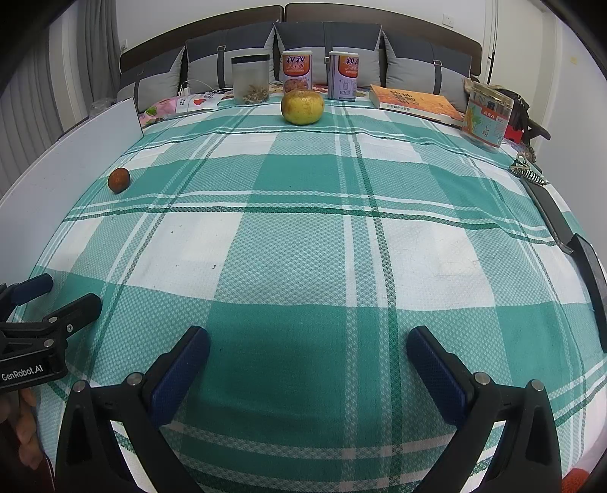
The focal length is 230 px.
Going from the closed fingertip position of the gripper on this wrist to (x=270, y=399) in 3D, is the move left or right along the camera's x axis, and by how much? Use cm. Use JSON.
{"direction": "left", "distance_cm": 1.7}

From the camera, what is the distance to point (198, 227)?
160 mm

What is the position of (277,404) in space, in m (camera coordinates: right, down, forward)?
(-0.013, 0.063, 0.088)

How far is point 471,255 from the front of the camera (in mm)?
142

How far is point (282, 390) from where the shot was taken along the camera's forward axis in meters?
0.092

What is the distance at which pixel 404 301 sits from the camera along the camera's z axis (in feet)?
0.396

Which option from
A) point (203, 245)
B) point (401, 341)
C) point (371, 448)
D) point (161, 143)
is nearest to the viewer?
point (371, 448)

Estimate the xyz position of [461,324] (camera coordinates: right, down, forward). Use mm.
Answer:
(89, 37, 109)

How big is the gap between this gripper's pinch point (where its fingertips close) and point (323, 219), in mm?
74

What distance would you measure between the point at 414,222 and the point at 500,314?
9.4 centimetres

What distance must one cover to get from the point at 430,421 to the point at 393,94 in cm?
57.3

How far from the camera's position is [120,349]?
97 mm

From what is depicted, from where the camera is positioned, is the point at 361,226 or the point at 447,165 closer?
the point at 361,226

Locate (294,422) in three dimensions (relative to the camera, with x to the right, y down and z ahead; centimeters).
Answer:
(-0.5, 6.9, 8.3)

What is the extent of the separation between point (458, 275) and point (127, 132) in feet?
1.765

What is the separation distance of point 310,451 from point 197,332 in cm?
7.4

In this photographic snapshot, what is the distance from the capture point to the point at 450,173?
0.713 ft

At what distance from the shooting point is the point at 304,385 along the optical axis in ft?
0.309

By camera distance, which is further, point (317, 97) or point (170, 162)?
point (317, 97)

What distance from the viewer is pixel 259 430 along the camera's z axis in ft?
0.262

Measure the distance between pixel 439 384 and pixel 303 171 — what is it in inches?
7.73

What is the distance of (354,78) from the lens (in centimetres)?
37.7

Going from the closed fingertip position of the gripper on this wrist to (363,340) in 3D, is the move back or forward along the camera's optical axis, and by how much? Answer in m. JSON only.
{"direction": "back", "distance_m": 0.022}

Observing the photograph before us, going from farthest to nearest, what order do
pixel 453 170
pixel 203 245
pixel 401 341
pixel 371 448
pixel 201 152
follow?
1. pixel 201 152
2. pixel 453 170
3. pixel 203 245
4. pixel 401 341
5. pixel 371 448

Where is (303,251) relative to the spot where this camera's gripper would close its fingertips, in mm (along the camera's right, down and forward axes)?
(-3, -42, 15)
